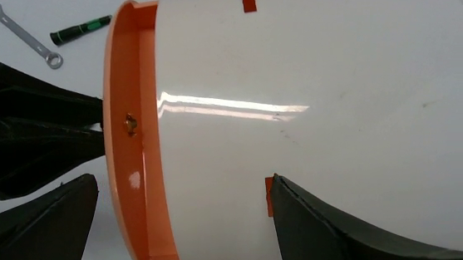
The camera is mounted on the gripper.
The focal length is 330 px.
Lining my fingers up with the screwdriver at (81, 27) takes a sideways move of 17.1 centimetres left.
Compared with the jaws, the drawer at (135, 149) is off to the left.
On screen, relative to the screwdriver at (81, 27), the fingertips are lower.
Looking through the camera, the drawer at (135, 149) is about 21.8 centimetres away.
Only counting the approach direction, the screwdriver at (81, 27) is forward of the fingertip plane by 36.3 centimetres.
